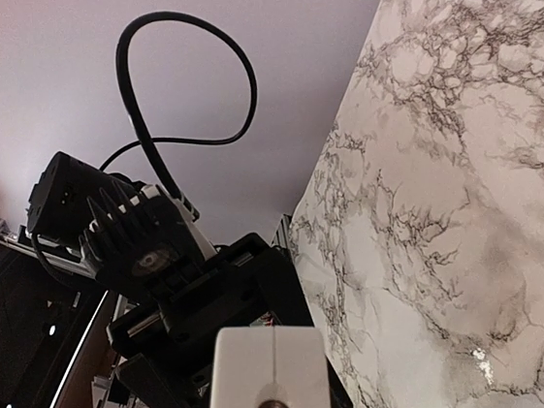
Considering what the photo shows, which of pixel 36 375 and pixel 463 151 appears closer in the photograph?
pixel 463 151

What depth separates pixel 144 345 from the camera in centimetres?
15.4

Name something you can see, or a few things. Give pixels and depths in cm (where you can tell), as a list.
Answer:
- remote (268, 369): 6.5 cm
- looping black cable (164, 78)

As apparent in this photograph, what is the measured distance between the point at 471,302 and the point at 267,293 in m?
0.136

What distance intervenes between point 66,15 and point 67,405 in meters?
4.619

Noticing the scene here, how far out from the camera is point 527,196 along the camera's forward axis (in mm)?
162

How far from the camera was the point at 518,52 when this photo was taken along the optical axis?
0.183 meters

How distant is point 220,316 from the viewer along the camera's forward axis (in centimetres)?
15.8

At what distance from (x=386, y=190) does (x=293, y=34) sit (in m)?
0.389

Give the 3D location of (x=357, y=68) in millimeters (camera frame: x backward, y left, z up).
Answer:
(-538, -150, 236)

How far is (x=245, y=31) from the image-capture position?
56.6cm

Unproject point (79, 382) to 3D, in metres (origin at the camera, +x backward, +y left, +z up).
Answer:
(-3.576, 2.620, -2.434)

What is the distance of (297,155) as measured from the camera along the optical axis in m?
0.672

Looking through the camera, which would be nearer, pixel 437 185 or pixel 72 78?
pixel 437 185

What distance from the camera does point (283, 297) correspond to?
0.153 m

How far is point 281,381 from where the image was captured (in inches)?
2.50

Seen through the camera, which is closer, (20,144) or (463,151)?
(463,151)

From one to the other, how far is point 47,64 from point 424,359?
77.9 centimetres
